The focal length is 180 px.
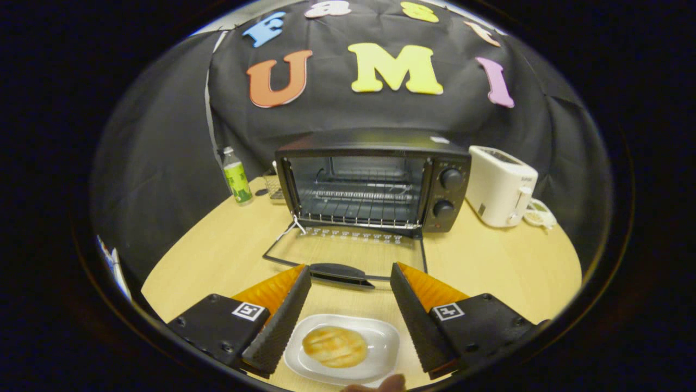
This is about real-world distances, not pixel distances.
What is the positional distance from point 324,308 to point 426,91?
755 millimetres

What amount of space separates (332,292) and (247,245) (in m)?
0.227

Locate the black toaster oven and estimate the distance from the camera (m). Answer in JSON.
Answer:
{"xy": [375, 182], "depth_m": 0.470}

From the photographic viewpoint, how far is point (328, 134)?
1.319 feet

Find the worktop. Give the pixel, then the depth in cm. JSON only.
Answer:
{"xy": [218, 256], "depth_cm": 29.7}

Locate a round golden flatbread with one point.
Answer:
[334, 346]

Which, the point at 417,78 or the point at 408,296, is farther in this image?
the point at 417,78

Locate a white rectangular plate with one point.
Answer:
(380, 357)

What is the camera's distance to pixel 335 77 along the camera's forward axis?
1.613ft

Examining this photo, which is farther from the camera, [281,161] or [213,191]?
[213,191]

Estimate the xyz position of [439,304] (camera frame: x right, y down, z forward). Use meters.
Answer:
(0.049, 0.065, 0.076)

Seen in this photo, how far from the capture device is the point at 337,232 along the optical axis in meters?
0.364

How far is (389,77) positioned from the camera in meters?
0.473

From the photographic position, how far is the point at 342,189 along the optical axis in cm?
43.4

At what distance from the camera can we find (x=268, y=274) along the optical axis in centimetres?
26.6

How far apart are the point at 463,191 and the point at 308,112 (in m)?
0.592

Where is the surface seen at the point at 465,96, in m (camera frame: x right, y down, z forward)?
(0.429, -0.468, 0.447)

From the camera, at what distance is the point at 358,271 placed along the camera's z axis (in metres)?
0.228

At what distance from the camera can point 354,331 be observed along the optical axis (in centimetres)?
16.6

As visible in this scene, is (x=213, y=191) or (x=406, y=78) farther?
(x=213, y=191)

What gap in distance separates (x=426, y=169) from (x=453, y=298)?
223 millimetres
